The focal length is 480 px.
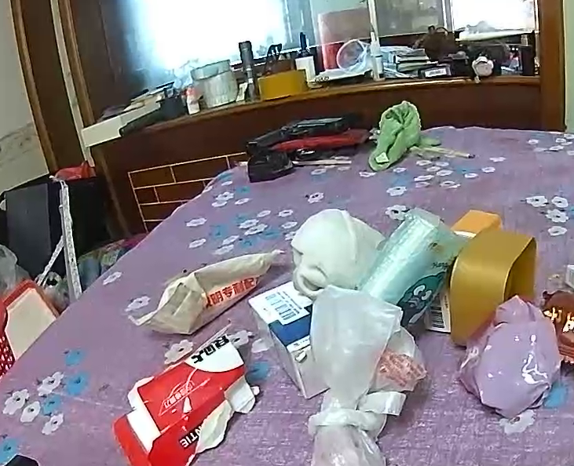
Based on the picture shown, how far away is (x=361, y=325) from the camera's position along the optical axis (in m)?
0.201

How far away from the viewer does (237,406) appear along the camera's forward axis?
26.0 cm

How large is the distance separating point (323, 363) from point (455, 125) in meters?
0.843

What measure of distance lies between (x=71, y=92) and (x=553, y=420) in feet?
5.696

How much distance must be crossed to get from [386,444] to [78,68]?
1.457m

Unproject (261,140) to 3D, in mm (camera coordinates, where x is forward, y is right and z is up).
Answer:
(807, -48, 156)

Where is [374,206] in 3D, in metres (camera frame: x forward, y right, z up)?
(0.523, 0.093, 0.029)

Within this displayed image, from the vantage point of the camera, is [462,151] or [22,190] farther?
[22,190]

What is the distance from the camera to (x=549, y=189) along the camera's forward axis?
0.489 m

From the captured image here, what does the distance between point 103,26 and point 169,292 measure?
1.360 metres

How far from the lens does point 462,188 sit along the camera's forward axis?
20.58 inches

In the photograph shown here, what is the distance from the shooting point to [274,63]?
3.770 feet

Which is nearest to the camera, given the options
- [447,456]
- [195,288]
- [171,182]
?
[447,456]

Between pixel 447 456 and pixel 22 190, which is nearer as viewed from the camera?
pixel 447 456

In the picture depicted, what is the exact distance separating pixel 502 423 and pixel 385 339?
0.080m

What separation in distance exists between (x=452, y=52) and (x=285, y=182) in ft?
1.741

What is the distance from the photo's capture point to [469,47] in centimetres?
93.7

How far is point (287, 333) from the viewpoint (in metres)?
0.268

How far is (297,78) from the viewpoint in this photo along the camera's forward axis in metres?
1.038

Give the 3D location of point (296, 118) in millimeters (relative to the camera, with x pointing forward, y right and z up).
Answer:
(1046, 11, 254)

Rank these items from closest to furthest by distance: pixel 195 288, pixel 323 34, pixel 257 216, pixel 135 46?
pixel 195 288 < pixel 257 216 < pixel 323 34 < pixel 135 46

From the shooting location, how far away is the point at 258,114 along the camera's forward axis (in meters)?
1.081

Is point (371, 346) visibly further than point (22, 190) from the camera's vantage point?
No
